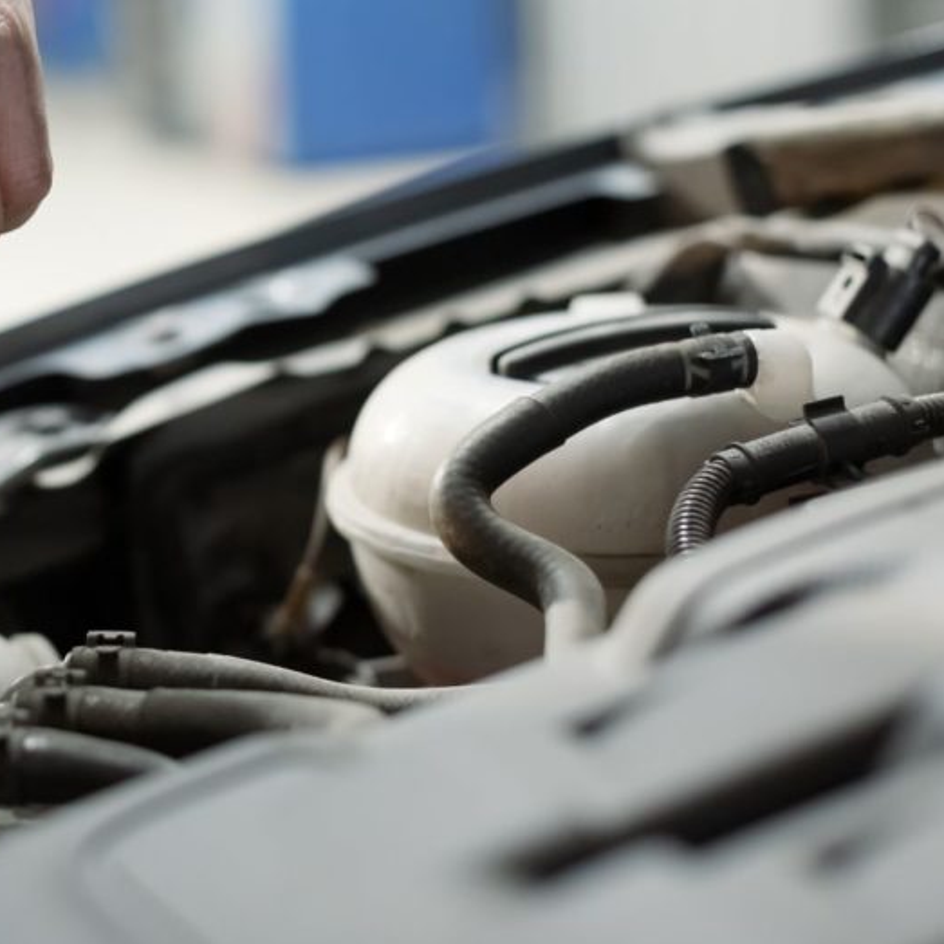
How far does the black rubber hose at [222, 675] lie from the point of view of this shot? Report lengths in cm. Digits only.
74.3
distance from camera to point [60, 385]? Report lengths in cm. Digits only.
107.3
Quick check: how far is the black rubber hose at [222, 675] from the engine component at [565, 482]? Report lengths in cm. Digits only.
13.5
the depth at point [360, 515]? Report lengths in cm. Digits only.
85.6
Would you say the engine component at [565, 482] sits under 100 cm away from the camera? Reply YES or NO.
YES
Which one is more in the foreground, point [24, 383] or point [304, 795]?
point [304, 795]
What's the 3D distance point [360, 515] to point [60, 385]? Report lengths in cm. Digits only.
24.0
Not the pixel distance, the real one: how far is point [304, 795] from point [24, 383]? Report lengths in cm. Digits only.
48.5
